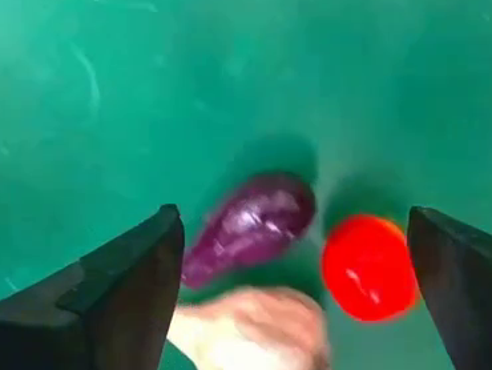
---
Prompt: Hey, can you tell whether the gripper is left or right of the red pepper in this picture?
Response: left

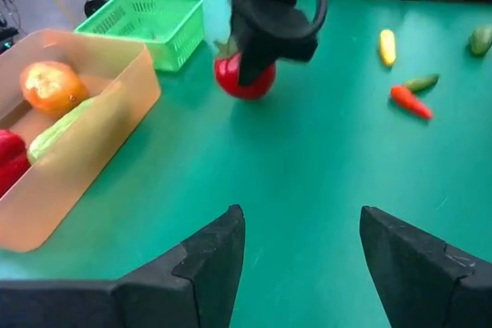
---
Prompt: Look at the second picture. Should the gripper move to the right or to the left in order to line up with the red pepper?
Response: right

